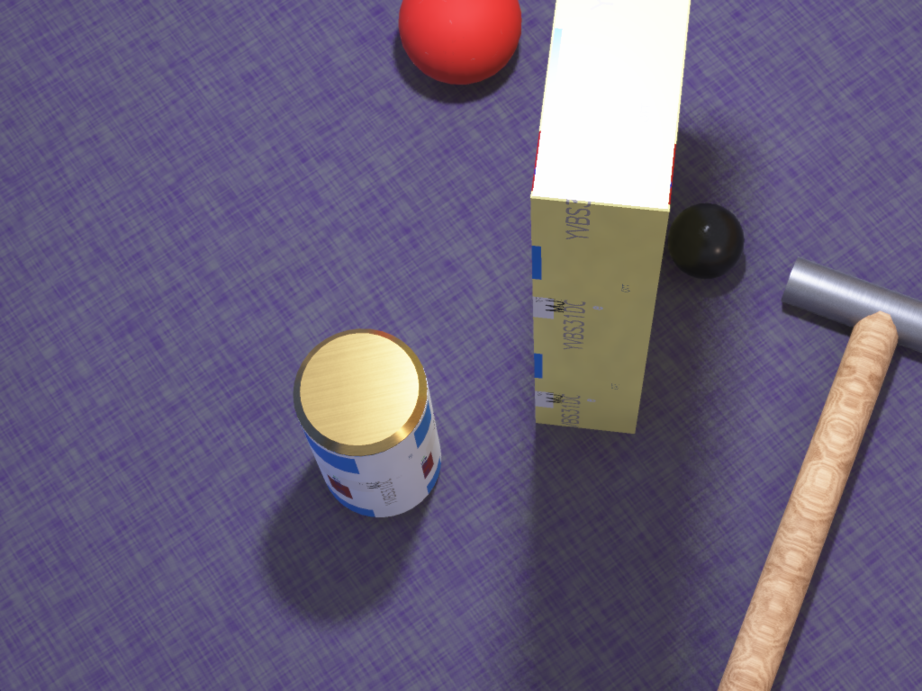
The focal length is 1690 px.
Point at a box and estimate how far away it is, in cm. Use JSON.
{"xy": [602, 204], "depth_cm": 67.0}
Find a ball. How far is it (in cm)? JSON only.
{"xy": [706, 240], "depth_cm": 92.9}
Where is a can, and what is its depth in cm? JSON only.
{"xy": [369, 421], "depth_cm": 81.5}
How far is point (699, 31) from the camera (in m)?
1.023
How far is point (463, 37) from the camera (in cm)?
96.2
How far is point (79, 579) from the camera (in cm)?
92.0
